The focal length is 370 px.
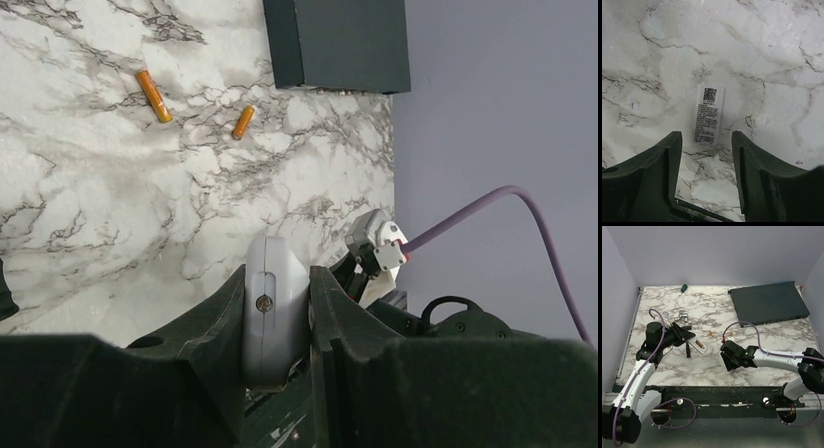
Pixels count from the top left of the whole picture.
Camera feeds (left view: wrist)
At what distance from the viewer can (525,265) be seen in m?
0.738

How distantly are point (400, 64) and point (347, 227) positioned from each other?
35.8 cm

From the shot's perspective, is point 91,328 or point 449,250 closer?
point 91,328

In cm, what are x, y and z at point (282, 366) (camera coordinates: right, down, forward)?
(-0.5, 3.9, 10.4)

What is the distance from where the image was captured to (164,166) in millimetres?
321

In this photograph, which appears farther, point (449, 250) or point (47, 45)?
point (449, 250)

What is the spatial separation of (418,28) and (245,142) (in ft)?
1.943

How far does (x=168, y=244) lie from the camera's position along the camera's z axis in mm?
326

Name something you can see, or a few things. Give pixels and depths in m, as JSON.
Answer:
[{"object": "batteries", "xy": [154, 96], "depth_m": 0.302}, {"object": "remote", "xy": [273, 327], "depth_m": 0.107}]

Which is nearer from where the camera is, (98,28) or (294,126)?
(98,28)

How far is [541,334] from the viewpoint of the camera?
740 millimetres

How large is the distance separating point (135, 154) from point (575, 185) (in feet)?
2.462

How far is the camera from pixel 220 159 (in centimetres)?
37.7

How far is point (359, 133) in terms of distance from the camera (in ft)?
2.189

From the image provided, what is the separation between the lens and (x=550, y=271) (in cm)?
71.6

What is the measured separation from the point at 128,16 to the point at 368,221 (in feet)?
0.826

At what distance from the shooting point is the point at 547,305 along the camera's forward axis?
2.384ft

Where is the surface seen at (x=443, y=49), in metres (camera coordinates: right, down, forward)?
(0.298, -0.378, 0.763)
